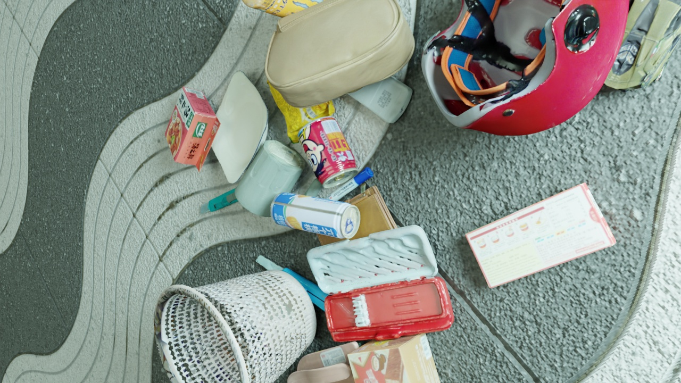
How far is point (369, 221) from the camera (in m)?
0.732
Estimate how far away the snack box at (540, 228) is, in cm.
59.7
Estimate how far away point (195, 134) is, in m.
0.907
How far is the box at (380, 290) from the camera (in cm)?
71.5
